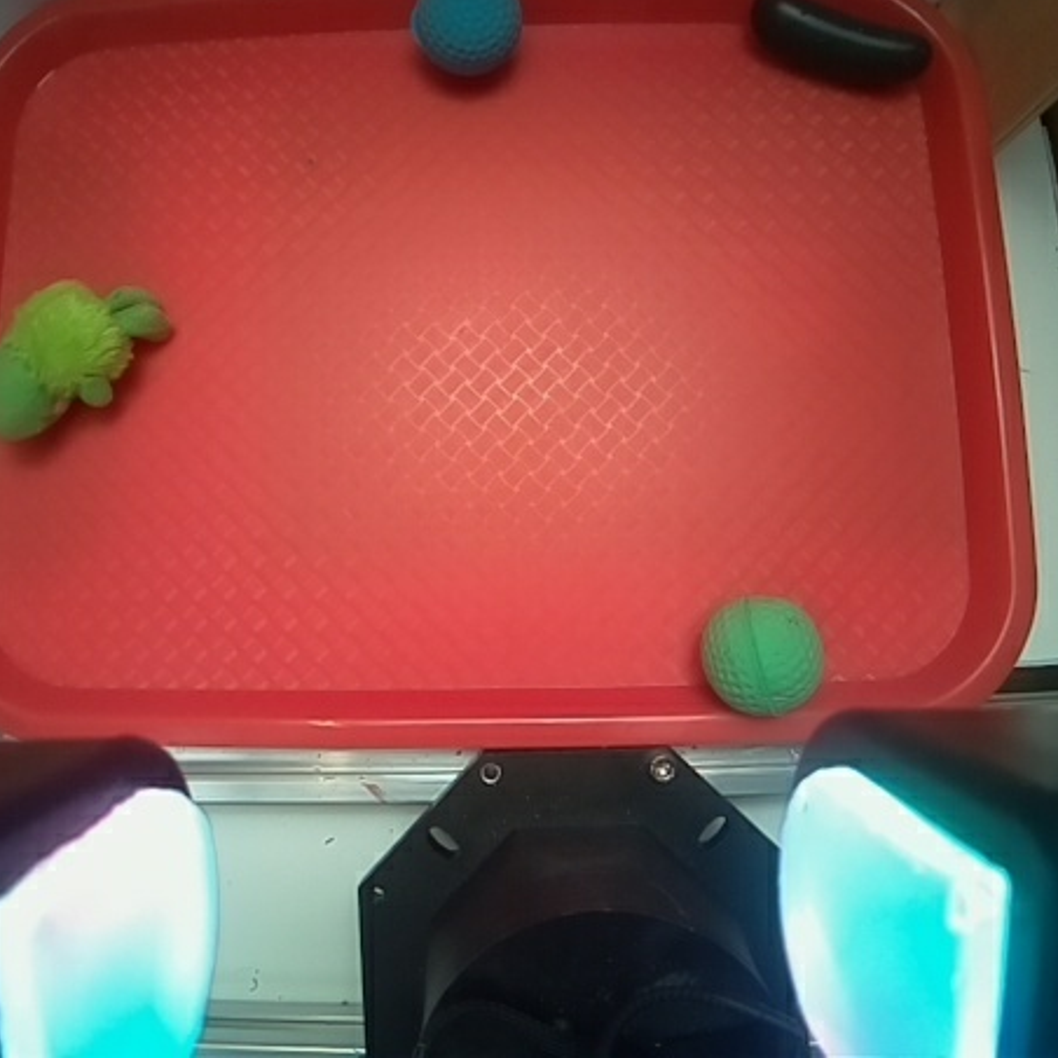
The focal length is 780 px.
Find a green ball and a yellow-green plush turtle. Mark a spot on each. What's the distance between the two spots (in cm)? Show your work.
Green ball: pixel (764, 654), depth ≈ 26.0 cm
Yellow-green plush turtle: pixel (57, 356), depth ≈ 28.4 cm
Offset across the image ≈ 27.6 cm
Depth offset = 28.4 - 26.0 = 2.4 cm
Straight-line distance = sqrt(offset across the image^2 + depth offset^2) = sqrt(27.6^2 + 2.4^2) = 27.7 cm
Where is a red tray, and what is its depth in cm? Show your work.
Pixel: (462, 380)
Edge pixels: (478, 87), (478, 747)
Size in pixels = 747 - 87 = 660 px
Actual size ≈ 26.2 cm
Depth = focal length * actual size / size in pixels = 780 * 26.2 / 660 = 31.0 cm
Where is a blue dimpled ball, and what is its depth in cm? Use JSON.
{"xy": [466, 19], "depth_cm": 29.4}
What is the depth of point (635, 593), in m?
0.29
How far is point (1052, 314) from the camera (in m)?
0.30
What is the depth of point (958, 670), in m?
0.28
